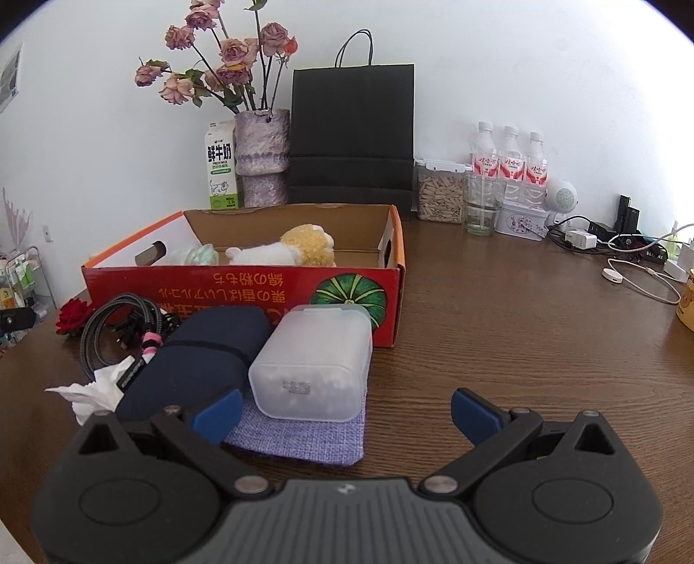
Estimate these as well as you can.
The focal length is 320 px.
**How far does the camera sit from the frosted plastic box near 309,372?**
17.1 centimetres

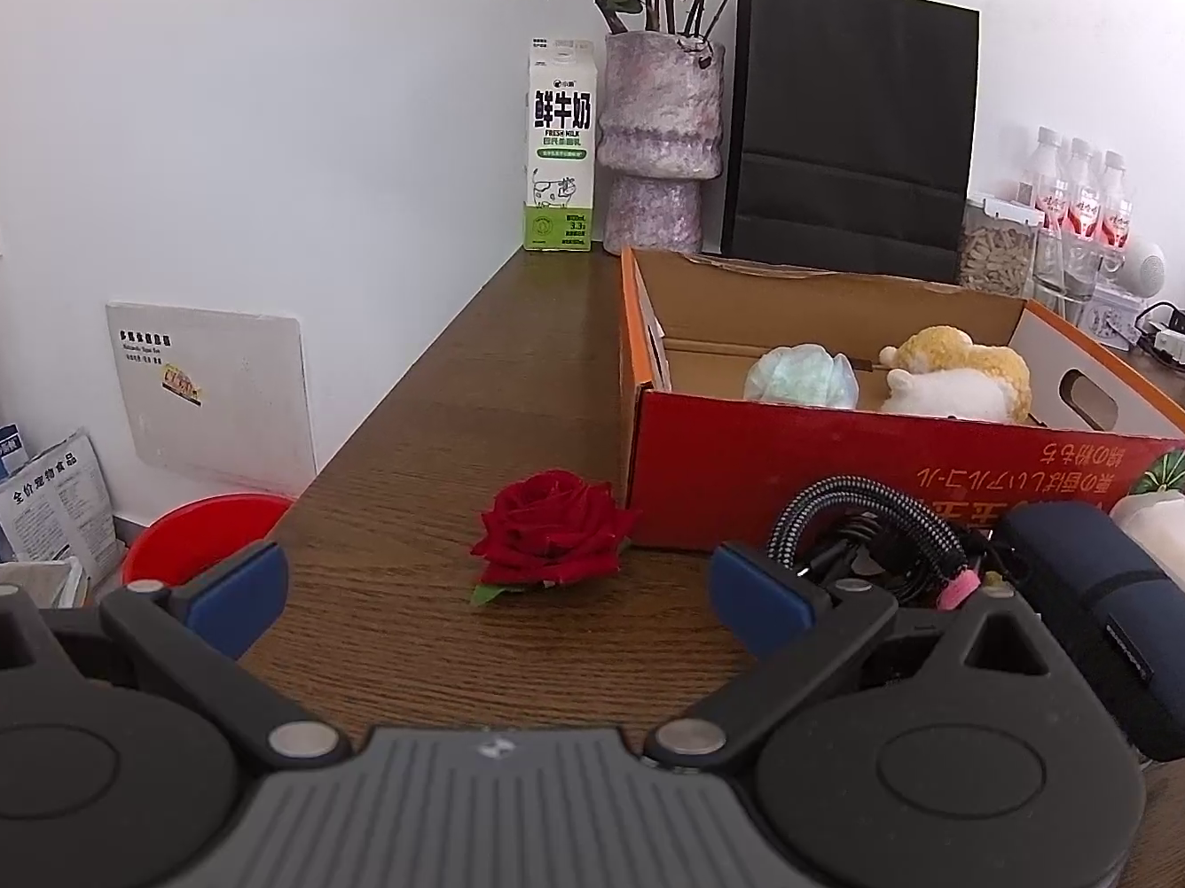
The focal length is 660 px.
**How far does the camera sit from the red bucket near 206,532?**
102.6 centimetres

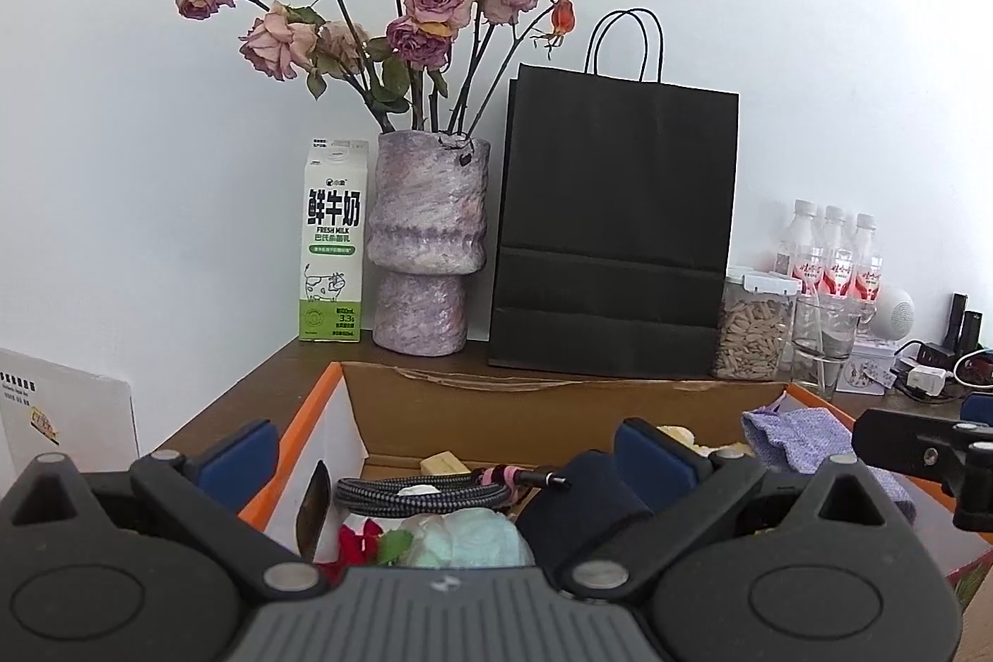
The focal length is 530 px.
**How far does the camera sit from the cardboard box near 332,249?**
58.1 centimetres

